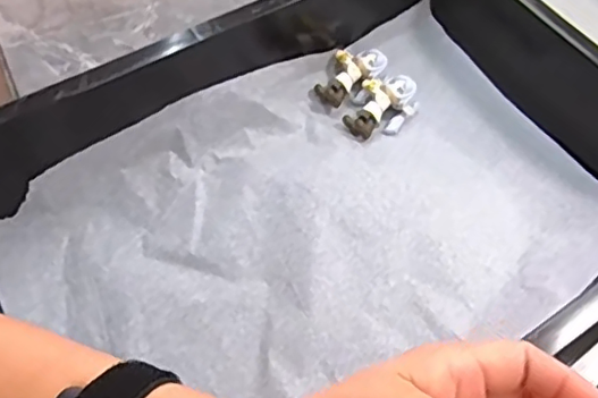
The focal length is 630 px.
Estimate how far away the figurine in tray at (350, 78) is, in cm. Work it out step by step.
Endpoints: (316, 97), (377, 49)
Real span ≈ 6.3 cm
Span in the image = √((377 − 316)² + (97 − 49)²) = 78 px
Depth = focal length × real span ÷ span in the image = 630 × 6.3 ÷ 78 = 50.9 cm
